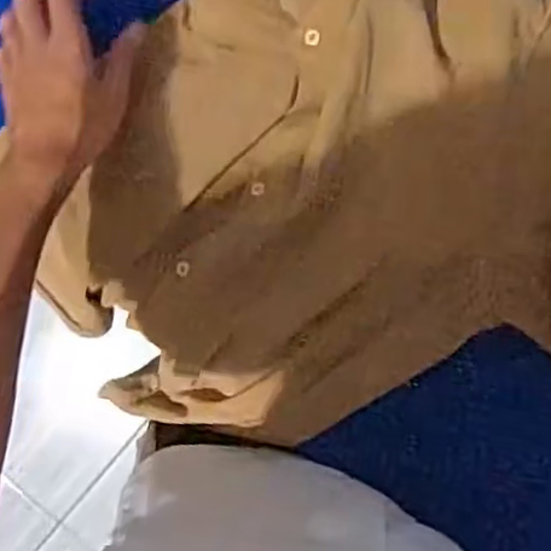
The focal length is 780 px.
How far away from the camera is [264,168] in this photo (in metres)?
0.547

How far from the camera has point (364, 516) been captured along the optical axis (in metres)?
0.508

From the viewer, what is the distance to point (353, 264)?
55.7 cm

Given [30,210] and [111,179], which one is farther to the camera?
[111,179]

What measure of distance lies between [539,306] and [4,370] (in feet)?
1.156

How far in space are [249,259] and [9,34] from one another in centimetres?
22.4

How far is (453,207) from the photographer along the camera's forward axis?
0.545 m

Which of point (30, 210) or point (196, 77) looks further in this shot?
point (196, 77)

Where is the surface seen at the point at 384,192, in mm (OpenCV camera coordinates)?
(77, -59, 545)

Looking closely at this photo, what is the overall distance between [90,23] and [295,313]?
24.5 centimetres

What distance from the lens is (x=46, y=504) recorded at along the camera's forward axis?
1.483m

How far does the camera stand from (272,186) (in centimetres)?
54.8

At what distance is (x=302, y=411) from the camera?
0.571 metres

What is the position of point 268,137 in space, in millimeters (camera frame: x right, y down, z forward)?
(-5, -98, 542)

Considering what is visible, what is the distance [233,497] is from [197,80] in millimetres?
280

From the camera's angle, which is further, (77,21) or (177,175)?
(177,175)

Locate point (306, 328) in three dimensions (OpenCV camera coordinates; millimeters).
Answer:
(22, 37, 565)

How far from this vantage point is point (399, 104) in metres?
0.526

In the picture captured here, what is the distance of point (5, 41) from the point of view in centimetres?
50.9

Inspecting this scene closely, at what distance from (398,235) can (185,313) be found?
163 millimetres

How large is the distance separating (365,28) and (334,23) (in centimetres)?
2.1
